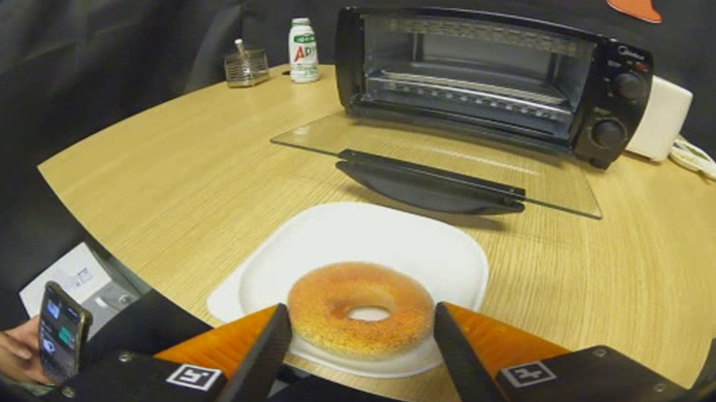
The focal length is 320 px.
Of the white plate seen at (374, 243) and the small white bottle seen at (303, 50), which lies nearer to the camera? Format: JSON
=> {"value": "white plate"}
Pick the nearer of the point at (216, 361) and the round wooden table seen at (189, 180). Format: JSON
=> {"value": "point at (216, 361)"}
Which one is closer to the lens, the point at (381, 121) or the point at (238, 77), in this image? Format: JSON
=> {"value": "point at (381, 121)"}
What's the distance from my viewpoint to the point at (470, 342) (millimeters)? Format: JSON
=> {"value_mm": 100}
